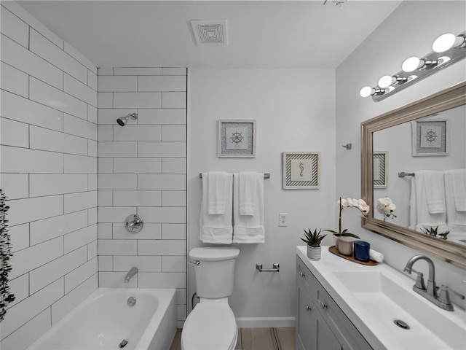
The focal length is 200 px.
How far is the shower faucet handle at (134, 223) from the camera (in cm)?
174.2
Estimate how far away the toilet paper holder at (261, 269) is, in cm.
175.3
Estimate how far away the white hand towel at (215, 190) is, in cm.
168.5
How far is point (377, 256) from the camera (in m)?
1.21
